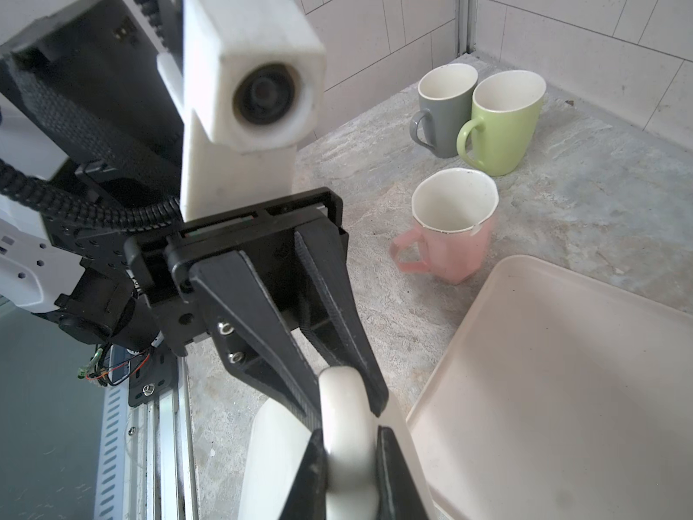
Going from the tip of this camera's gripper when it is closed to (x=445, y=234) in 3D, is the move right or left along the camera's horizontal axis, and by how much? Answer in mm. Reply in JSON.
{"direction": "right", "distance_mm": 95}

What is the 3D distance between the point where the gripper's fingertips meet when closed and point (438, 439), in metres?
0.24

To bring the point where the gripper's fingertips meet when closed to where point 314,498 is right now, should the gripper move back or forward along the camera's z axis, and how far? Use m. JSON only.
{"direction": "back", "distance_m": 0.032}

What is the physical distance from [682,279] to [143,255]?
484mm

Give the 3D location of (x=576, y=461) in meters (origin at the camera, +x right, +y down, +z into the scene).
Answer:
(0.208, 0.169, 0.246)

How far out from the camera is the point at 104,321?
1.273 feet

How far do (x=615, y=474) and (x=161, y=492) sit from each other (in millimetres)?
477

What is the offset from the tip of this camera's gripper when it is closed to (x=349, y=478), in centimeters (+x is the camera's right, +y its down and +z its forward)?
(-0.3, -0.4, -2.1)

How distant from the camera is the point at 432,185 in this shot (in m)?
0.33

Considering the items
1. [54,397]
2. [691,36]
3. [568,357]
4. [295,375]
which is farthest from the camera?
[54,397]

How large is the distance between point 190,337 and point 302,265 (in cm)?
7.2

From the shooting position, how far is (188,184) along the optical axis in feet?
0.42

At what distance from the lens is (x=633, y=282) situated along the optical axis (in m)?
0.31

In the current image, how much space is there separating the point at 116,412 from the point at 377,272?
1.390 feet

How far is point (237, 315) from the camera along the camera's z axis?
0.384 ft

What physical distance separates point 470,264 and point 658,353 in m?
0.19

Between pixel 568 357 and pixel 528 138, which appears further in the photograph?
pixel 528 138

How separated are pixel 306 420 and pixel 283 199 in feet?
0.34

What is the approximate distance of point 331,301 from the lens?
12.6cm

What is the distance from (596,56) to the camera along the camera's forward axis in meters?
0.42

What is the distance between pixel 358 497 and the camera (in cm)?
6.9

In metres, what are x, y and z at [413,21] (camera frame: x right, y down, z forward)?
(0.147, -0.478, 0.649)

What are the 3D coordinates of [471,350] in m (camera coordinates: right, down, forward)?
(0.144, 0.098, 0.325)

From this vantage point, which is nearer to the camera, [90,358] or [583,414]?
[583,414]

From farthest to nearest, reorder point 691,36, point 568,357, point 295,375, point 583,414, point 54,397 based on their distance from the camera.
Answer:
1. point 54,397
2. point 691,36
3. point 568,357
4. point 583,414
5. point 295,375

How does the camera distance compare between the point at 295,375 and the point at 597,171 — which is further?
the point at 597,171

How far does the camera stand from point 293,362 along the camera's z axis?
0.11 m
